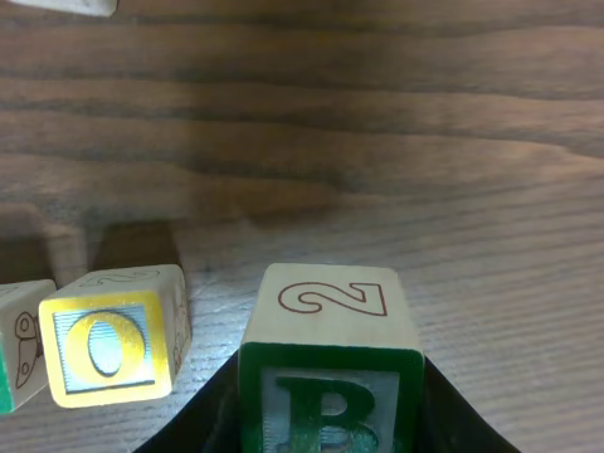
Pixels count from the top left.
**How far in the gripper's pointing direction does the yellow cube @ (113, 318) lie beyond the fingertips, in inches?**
The yellow cube @ (113, 318) is 0.5 inches ahead.

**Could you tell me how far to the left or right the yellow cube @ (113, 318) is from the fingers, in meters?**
Around 0.052 meters left.

